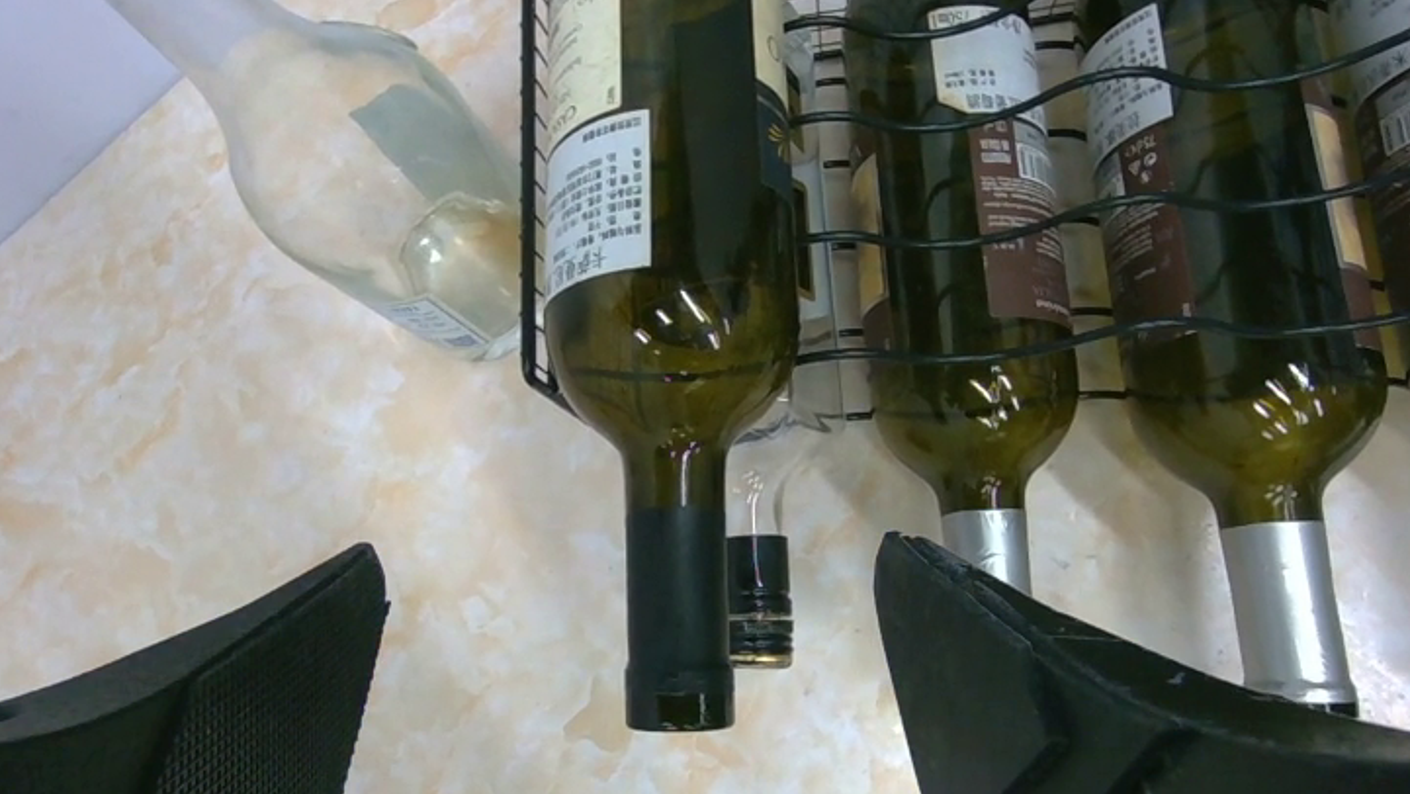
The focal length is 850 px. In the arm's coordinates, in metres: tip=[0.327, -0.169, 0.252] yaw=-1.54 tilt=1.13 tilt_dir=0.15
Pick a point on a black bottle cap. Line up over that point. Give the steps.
Black bottle cap: pixel (761, 581)
Spot straight below the gripper: (719, 595)
Offset right in the image ≈ 0.000 m
Offset up in the image ≈ 0.011 m
Image right, in the arm's axes = (cos(yaw), sin(yaw)) = (cos(-1.54), sin(-1.54)) = (0.031, -1.000)
Image up, in the arm's axes = (-sin(yaw), cos(yaw)) = (1.000, 0.031)
Move = offset right × image right + offset up × image up = 0.000 × (0.031, -1.000) + 0.011 × (1.000, 0.031) = (0.011, 0.000) m
Target = tip + move = (0.327, -0.169) + (0.011, 0.000) = (0.338, -0.169) m
Distance to move = √(0.011² + 0.000²) = 0.011 m
Lined up before the move (within 0.02 m)? 0.011 < 0.02, so yes
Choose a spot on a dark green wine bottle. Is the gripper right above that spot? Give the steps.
Dark green wine bottle: pixel (1256, 409)
Spot straight below the gripper: (719, 595)
Offset right in the image ≈ 0.166 m
Offset up in the image ≈ 0.062 m
Image right, in the arm's axes = (cos(yaw), sin(yaw)) = (cos(-1.54), sin(-1.54)) = (0.031, -1.000)
Image up, in the arm's axes = (-sin(yaw), cos(yaw)) = (1.000, 0.031)
Move = offset right × image right + offset up × image up = 0.166 × (0.031, -1.000) + 0.062 × (1.000, 0.031) = (0.067, -0.164) m
Target = tip + move = (0.327, -0.169) + (0.067, -0.164) = (0.394, -0.333) m
Distance to move = √(0.067² + (-0.164)²) = 0.177 m
Lined up (within 0.02 m)? 0.177 ≥ 0.02, so no
